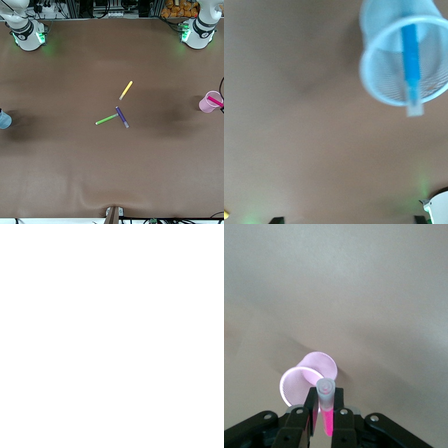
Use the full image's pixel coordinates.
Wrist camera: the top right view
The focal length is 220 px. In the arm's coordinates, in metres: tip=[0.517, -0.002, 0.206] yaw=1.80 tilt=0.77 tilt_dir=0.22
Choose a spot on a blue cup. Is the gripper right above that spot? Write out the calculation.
Blue cup: at (436, 57)
Going straight down, the gripper lands at: (354, 62)
Error right in the picture: about 0.087 m
Error up in the picture: about 0.040 m
Picture right, in the arm's axes = (cos(yaw), sin(yaw)) = (cos(1.80), sin(1.80)) = (-0.227, 0.974)
Picture up, in the arm's axes = (-sin(yaw), cos(yaw)) = (-0.974, -0.227)
Move = error right * picture right + error up * picture up = 0.087 * (-0.227, 0.974) + 0.040 * (-0.974, -0.227) = (-0.059, 0.076) m
New position = tip + move = (0.517, -0.002) + (-0.059, 0.076) = (0.458, 0.074) m
Length of the move = sqrt((-0.059)^2 + 0.076^2) = 0.096 m
Lined up (within 0.02 m)? 0.096 >= 0.02, so no
